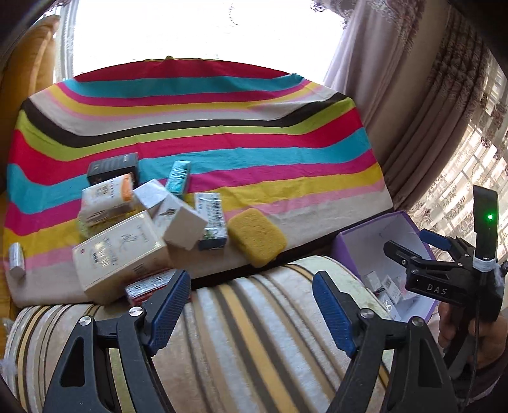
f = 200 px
What gripper opening do I need for the yellow sponge? Reply in plain English.
68 millimetres wide.
Which is further into the scene, the striped cushion or the yellow sponge? Reply in plain English.
Looks like the yellow sponge.
Please give distance of the striped cloth at (222, 133) from the yellow sponge at (256, 237). Reply in plain English.
Roughly 294 millimetres in a straight line.
